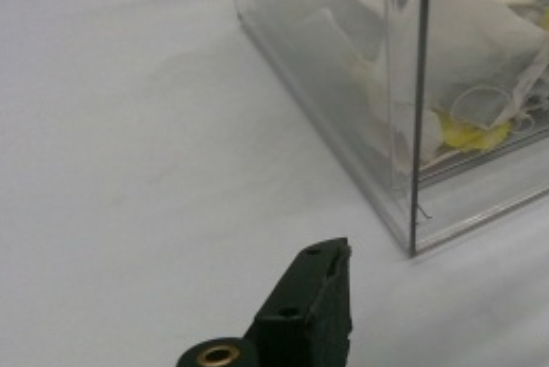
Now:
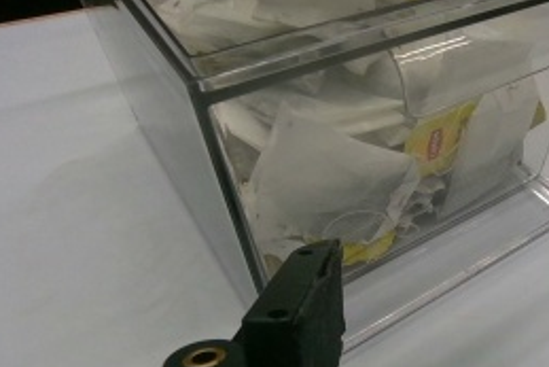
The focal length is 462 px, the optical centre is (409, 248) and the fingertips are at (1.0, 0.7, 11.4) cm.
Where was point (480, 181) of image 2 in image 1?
out of view
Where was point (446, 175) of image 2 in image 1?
out of view
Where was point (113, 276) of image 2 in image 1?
[227, 156]
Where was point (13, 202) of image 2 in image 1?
[128, 87]
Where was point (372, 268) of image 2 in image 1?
[483, 161]
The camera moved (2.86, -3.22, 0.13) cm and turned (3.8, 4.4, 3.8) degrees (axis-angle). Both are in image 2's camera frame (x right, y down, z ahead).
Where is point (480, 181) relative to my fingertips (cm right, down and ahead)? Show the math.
Same point in image 1: out of view, so can't triangulate
Estimated depth ≈ 20.4 cm
Right of the camera = (x - centre x) × depth / focal length = (480 - 409) × 20.4 / 462 = 3.1 cm
Down from the camera = (y - centre y) × depth / focal length = (181 - 248) × 20.4 / 462 = -3.0 cm
Offset = (right, down, depth) - fingertips = (3.1, -3.0, 20.4) - (1.0, 0.7, 11.4) = (2.1, -3.7, 9.0) cm
Would closing now pinch that exact spot? no
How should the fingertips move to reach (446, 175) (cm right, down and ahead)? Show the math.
Same point in image 1: out of view, so can't triangulate
Estimated depth ≈ 18.2 cm
Right of the camera = (x - centre x) × depth / focal length = (446 - 409) × 18.2 / 462 = 1.5 cm
Down from the camera = (y - centre y) × depth / focal length = (175 - 248) × 18.2 / 462 = -2.9 cm
Offset = (right, down, depth) - fingertips = (1.5, -2.9, 18.2) - (1.0, 0.7, 11.4) = (0.5, -3.6, 6.8) cm
Would closing now pinch that exact spot? no
